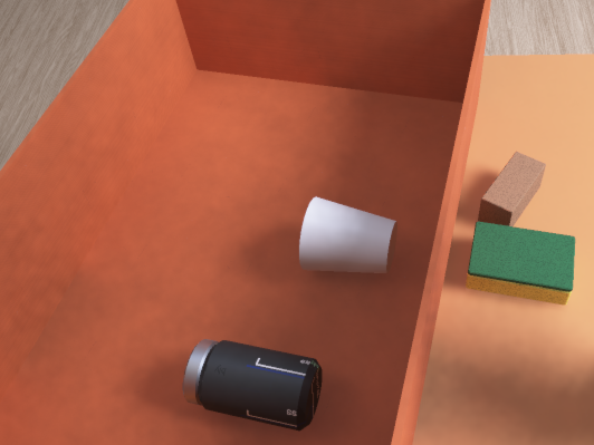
<question>At what distance from the camera does the cup near (345, 239) appear?
1) 1.280 m
2) 0.330 m
3) 0.650 m
4) 2.522 m</question>
<answer>3</answer>
<question>is the sponge near (521, 262) further away than 0.8 m from cam
1) Yes
2) No</question>
<answer>2</answer>
<question>Depth reading at the jar near (254, 383)?
1) 0.848 m
2) 0.574 m</question>
<answer>2</answer>
